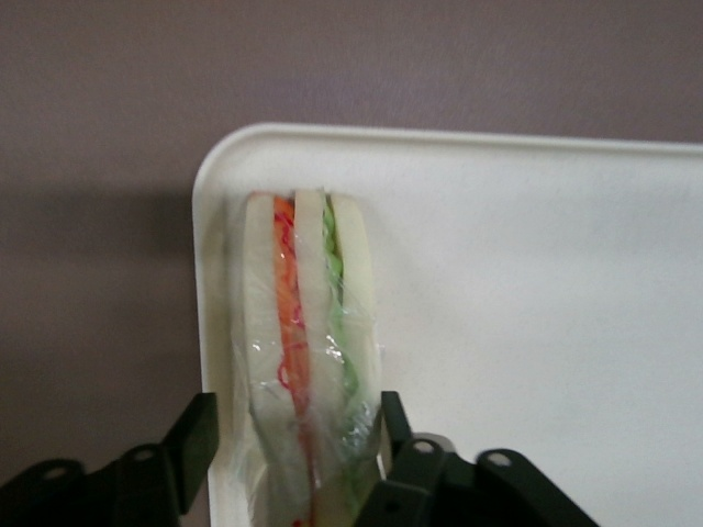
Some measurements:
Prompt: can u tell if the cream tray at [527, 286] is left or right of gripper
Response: right

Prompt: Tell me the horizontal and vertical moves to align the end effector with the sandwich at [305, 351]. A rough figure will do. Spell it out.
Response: left by zero centimetres, then up by three centimetres

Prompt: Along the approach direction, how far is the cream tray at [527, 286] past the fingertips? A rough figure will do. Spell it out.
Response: six centimetres

